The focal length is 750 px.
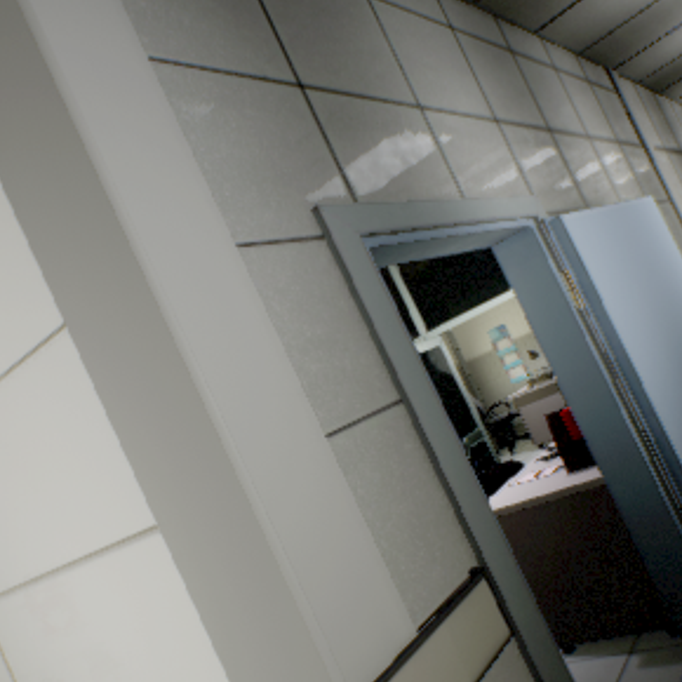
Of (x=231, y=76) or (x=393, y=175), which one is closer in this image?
(x=231, y=76)

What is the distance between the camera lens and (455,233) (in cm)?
277

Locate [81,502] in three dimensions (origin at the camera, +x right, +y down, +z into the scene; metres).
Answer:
(-0.64, 0.40, 1.76)

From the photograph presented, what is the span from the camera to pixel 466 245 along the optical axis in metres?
3.16

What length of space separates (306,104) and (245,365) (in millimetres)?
1064

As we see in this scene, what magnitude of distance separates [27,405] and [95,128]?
2.32 ft

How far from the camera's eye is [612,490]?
3.45 metres

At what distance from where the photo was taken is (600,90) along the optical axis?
6.05 m

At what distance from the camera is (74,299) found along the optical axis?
1.60m

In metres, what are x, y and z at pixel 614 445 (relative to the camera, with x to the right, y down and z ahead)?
(1.20, 0.48, 3.42)

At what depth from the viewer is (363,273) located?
2.10 meters

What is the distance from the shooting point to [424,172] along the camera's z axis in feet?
9.17

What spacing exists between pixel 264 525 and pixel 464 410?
6351 mm

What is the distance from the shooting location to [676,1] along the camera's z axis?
5.74m

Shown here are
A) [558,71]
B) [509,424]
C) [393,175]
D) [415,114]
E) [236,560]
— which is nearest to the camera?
[236,560]

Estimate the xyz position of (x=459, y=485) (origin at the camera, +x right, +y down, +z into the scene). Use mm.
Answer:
(313, 398, 2027)

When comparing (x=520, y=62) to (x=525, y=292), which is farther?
(x=520, y=62)

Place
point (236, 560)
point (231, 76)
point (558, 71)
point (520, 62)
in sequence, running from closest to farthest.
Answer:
point (236, 560) < point (231, 76) < point (520, 62) < point (558, 71)

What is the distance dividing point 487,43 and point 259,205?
2.70 m

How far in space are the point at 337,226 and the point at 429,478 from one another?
0.72 metres

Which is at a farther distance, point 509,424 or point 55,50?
point 509,424

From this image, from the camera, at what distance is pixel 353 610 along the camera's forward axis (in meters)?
1.50

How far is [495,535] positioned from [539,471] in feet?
7.87
